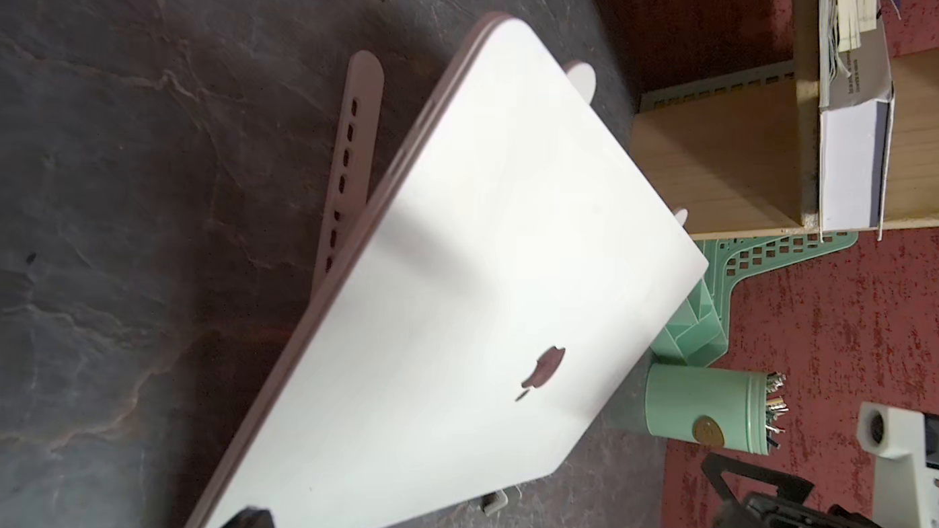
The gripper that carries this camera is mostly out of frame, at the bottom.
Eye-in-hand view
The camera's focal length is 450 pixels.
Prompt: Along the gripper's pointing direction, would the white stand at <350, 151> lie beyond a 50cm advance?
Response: No.

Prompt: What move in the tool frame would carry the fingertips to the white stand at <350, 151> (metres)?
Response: 0.076m to the left, 0.031m up and 0.184m forward.

